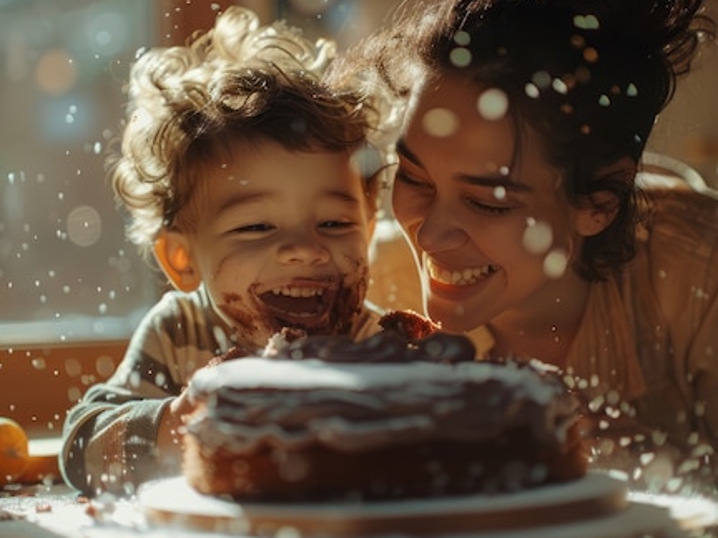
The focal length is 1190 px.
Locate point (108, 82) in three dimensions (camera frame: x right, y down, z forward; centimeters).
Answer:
(-26, -20, 125)

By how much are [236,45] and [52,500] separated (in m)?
0.49

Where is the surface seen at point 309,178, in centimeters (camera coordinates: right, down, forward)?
(-4, -7, 87)

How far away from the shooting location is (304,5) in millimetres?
1449

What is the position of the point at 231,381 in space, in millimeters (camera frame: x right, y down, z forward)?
(-61, 54, 577)

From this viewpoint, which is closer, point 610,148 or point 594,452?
point 594,452

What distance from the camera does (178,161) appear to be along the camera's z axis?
3.11 ft

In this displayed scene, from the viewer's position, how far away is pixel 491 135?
0.87 metres

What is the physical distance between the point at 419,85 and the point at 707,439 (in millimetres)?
362

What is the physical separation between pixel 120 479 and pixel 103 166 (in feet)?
1.70

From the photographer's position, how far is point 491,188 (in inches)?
33.9

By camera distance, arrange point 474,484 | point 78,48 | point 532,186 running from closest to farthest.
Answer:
point 474,484
point 532,186
point 78,48

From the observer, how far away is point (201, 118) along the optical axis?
0.93 meters

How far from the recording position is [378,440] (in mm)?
531

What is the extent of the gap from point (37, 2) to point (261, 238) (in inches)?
24.0

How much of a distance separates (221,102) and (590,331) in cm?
36

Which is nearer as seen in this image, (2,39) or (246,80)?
(246,80)

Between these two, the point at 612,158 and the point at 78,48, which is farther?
the point at 78,48

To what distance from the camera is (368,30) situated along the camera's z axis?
1.23m

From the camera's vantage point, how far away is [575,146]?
94cm

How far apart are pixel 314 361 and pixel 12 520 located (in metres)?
0.24

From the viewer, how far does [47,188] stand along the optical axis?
1280 mm

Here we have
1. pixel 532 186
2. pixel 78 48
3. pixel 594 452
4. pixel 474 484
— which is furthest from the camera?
pixel 78 48
